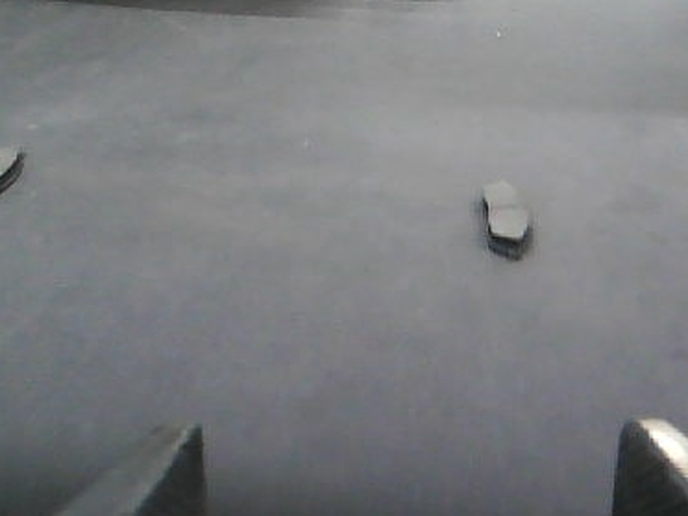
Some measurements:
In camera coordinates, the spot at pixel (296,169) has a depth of 836 millimeters.
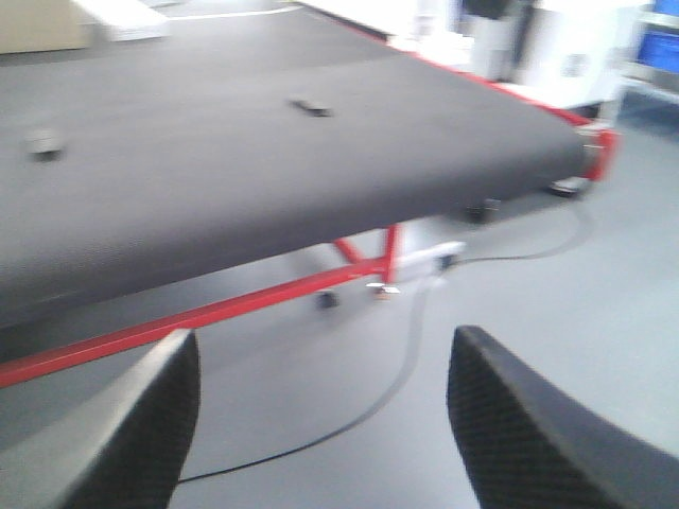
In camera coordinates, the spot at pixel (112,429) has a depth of 76 millimeters.
